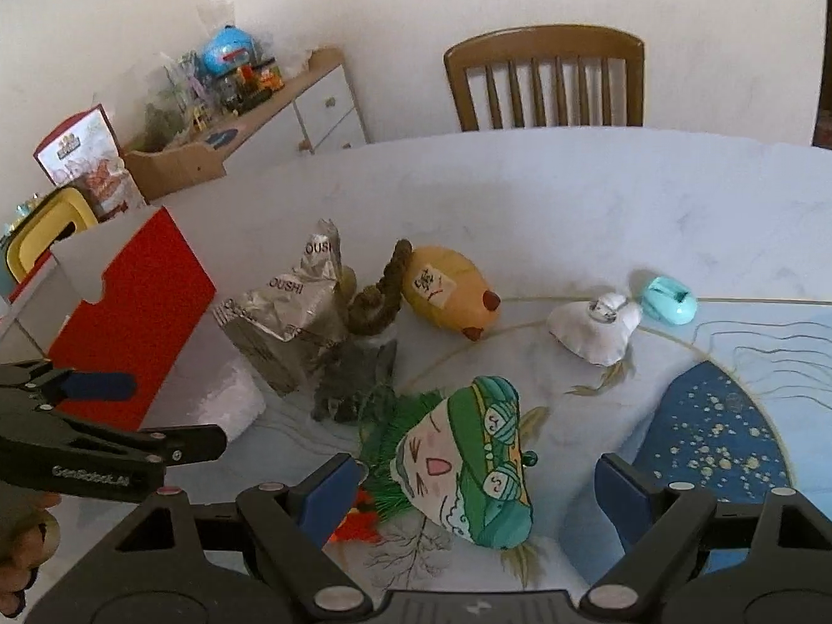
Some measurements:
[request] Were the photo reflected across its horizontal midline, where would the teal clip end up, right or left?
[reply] Right
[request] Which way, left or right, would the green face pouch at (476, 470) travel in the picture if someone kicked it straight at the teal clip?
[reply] Right
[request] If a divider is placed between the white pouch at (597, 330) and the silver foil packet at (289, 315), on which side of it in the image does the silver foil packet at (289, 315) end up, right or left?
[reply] Left
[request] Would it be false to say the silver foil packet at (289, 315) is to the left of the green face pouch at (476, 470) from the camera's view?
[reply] No
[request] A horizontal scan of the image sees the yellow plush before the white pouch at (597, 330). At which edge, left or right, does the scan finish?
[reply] Right
